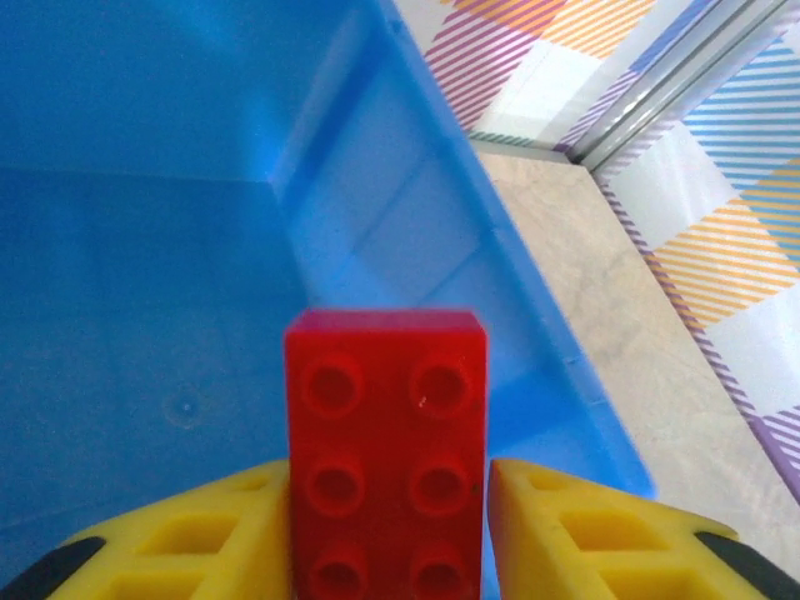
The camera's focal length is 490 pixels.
in-plane offset from the gripper axis to the red lego at (385, 438) - Left by 0.1 in, up by 0.8 in
